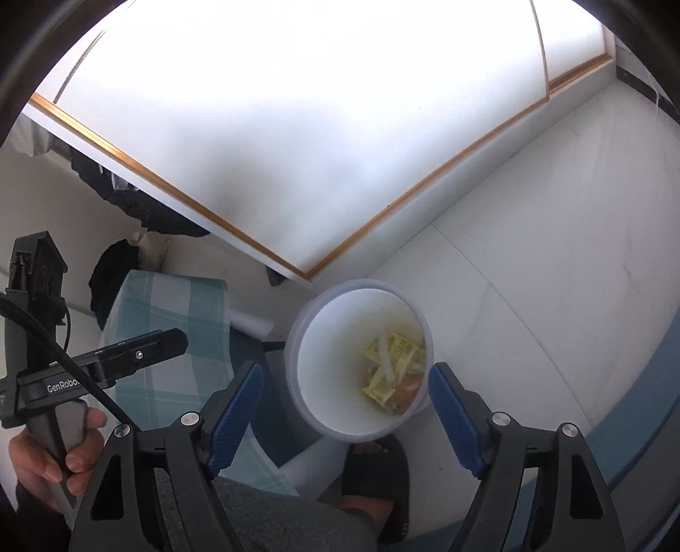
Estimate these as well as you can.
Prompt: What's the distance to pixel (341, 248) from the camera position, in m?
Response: Roughly 0.472m from the viewpoint.

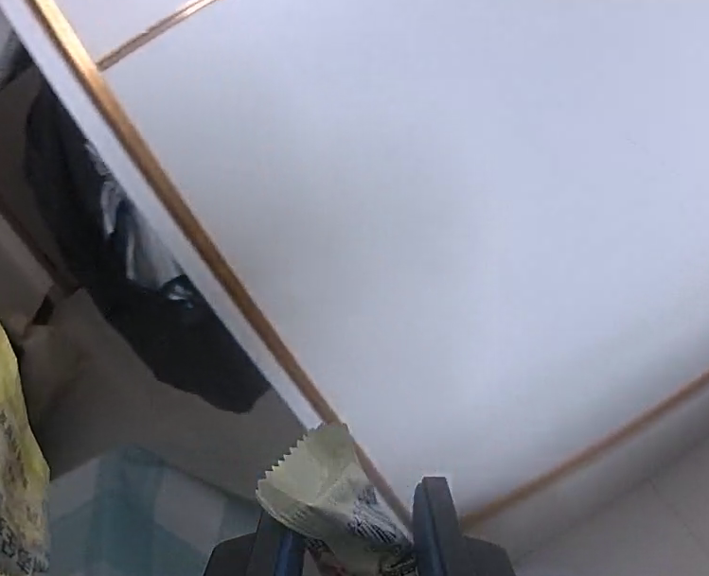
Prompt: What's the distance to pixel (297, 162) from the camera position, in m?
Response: Roughly 0.398m from the viewpoint.

